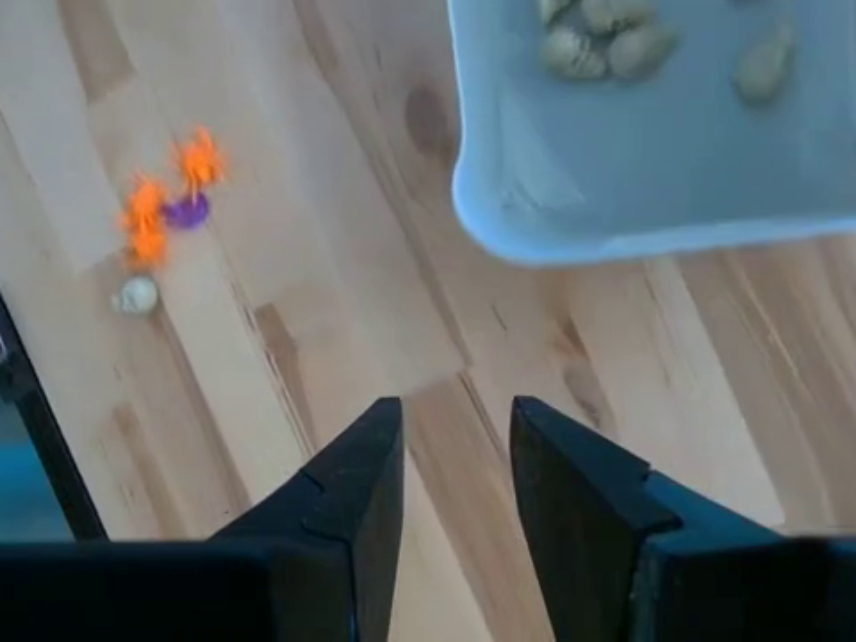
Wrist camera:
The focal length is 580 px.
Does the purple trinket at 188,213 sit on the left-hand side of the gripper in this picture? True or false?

True

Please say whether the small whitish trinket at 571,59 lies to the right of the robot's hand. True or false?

True

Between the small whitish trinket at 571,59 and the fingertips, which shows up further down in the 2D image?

The fingertips

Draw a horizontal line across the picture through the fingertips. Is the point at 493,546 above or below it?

Below

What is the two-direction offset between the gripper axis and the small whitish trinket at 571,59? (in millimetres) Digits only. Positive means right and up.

49, 72

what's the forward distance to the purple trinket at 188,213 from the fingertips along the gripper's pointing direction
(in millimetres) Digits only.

180

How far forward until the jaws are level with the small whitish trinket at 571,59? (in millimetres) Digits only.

139

